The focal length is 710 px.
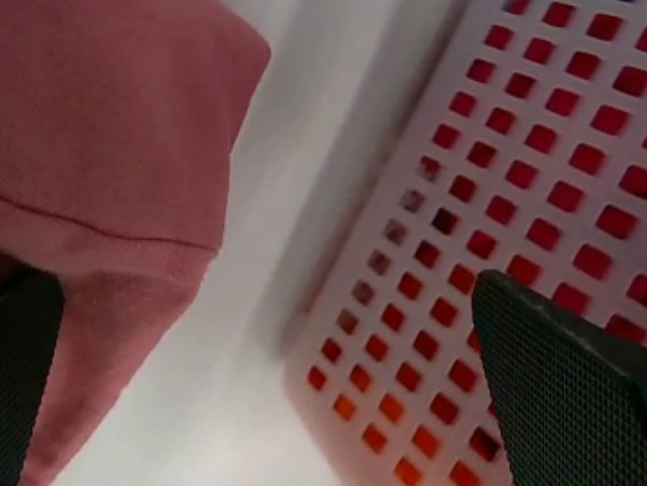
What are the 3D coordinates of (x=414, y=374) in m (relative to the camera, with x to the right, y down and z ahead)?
(0.025, 0.036, 0.199)

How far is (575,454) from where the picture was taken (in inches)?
4.01

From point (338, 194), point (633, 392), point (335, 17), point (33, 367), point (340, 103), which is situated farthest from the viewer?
point (338, 194)

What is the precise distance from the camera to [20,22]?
0.099 m

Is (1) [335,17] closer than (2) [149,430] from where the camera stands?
Yes

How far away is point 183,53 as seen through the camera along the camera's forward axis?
0.127m

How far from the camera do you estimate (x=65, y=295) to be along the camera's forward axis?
142 millimetres

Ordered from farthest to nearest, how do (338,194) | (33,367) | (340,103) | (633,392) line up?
(338,194)
(340,103)
(33,367)
(633,392)

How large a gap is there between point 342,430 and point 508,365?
96 millimetres

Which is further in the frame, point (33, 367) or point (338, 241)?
point (338, 241)

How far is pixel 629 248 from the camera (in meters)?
0.166

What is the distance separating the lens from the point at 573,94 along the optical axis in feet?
0.605

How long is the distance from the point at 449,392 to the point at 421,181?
0.060 m

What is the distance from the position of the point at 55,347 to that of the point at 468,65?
0.454 feet

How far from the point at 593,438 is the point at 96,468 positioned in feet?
0.484

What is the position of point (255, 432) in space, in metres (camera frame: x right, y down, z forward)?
(-0.025, 0.070, 0.266)

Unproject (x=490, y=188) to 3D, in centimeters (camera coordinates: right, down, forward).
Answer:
(4.5, -1.5, 19.4)

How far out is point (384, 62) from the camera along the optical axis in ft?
0.667

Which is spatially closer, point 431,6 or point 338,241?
point 431,6

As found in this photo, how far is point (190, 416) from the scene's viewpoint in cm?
22.4

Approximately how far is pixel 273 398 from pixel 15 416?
5.74 inches

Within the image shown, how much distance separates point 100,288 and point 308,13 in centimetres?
8.1

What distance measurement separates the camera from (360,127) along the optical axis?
212 mm
